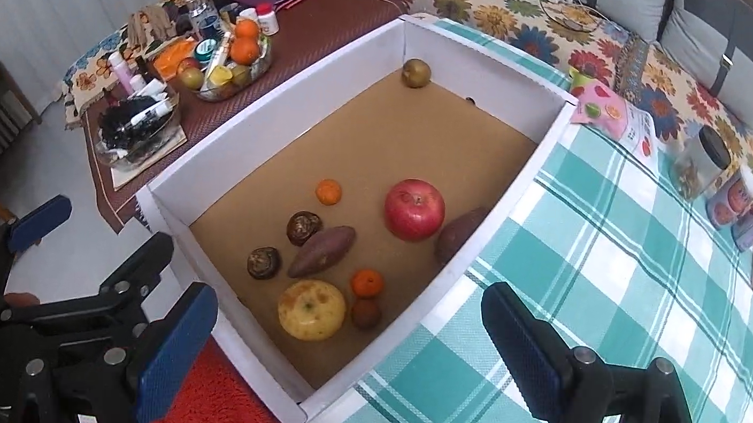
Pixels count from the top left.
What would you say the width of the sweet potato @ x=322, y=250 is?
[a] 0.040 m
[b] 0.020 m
a
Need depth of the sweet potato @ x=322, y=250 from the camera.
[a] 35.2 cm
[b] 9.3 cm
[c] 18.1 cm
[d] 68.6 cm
a
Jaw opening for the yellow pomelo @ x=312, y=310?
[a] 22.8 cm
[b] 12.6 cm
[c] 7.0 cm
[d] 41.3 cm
c
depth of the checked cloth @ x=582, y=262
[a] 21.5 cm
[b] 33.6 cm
b
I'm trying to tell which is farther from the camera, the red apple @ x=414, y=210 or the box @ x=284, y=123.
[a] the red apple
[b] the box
b
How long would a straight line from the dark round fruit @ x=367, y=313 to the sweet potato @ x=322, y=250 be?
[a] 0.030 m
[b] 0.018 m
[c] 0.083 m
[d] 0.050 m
c
